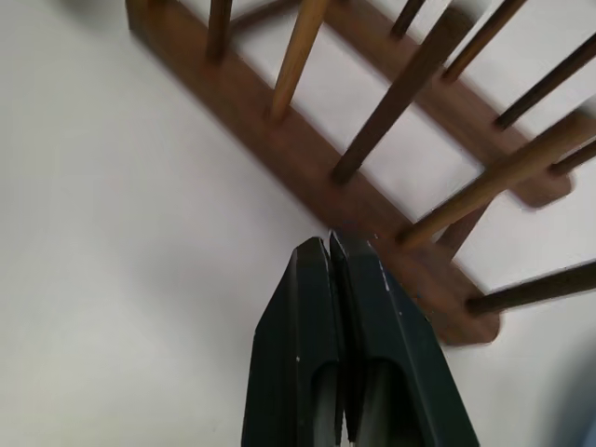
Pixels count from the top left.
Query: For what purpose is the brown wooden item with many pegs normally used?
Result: Holding plates while they dry
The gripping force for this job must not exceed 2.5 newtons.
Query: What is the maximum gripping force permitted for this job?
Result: The maximum permitted gripping force is 2.5 newtons.
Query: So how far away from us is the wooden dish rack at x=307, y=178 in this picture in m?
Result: About 0.143 metres
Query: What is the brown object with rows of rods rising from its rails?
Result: A wooden dish rack
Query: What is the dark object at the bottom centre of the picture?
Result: Gripper fingers
